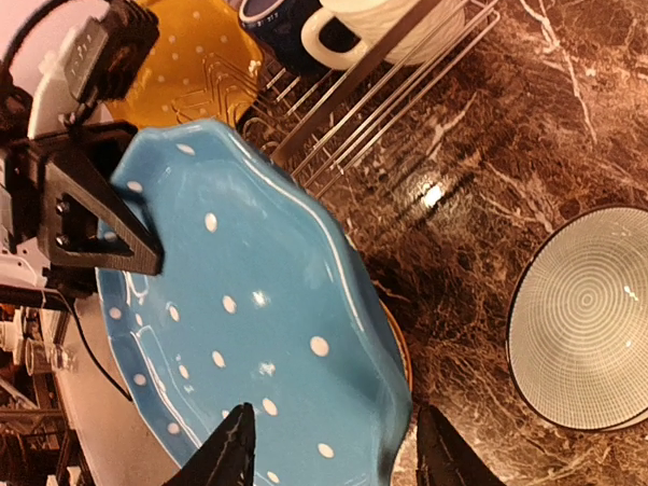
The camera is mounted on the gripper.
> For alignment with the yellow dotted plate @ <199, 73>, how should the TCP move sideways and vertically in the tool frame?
Roughly 15.8 centimetres to the left and 9.3 centimetres up.
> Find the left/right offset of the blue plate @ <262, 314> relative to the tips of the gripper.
Approximately 2.8 centimetres to the left.
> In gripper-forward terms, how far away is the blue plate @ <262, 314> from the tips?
4.7 centimetres.
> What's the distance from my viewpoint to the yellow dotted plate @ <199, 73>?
38.0 centimetres.
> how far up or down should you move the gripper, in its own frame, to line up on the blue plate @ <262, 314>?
Go 0.3 centimetres up.
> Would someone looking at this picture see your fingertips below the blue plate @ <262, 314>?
Yes.
